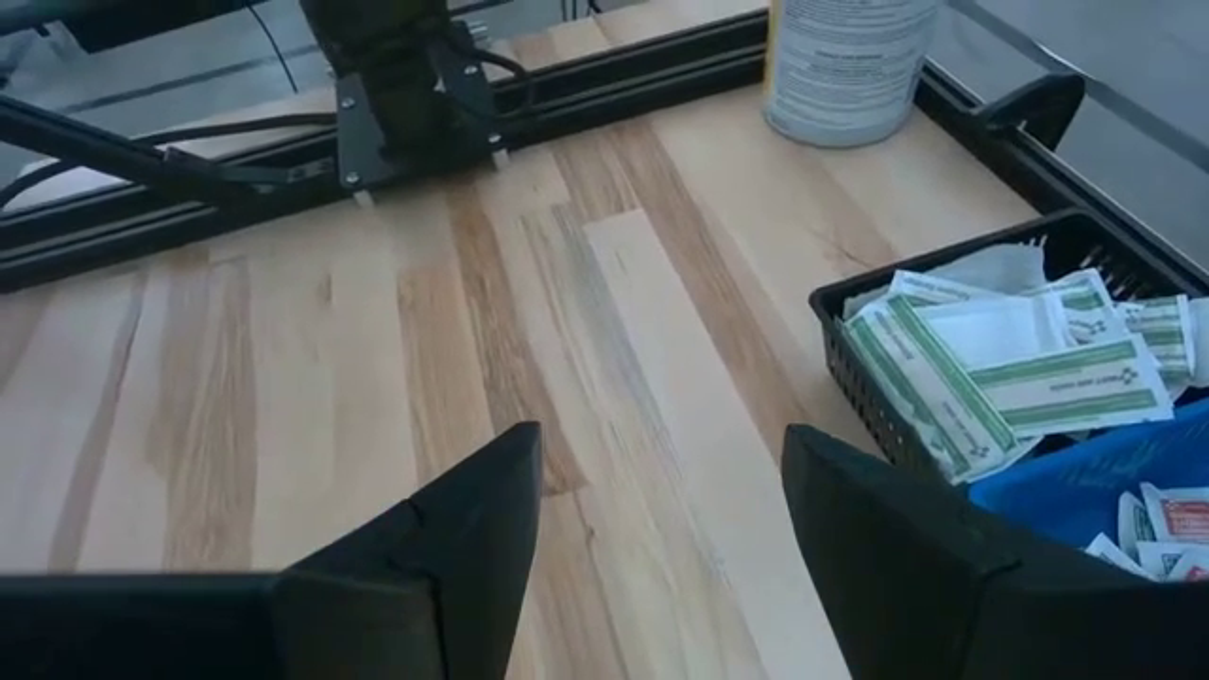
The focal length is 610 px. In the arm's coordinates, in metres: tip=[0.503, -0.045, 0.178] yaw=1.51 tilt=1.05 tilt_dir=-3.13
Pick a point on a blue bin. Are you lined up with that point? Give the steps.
Blue bin: pixel (1055, 492)
Where the gripper would land if lowered vertically: (687, 670)
Error right in the picture ≈ 0.153 m
Error up in the picture ≈ 0.054 m
Picture right, in the arm's axes = (cos(yaw), sin(yaw)) = (cos(1.51), sin(1.51)) = (0.061, 0.998)
Picture up, in the arm's axes = (-sin(yaw), cos(yaw)) = (-0.998, 0.061)
Move = error right × picture right + error up × picture up = 0.153 × (0.061, 0.998) + 0.054 × (-0.998, 0.061) = (-0.045, 0.156) m
Target = tip + move = (0.503, -0.045) + (-0.045, 0.156) = (0.458, 0.111) m
Distance to move = √((-0.045)² + 0.156²) = 0.162 m
Lined up (within 0.02 m)? 0.162 ≥ 0.02, so no
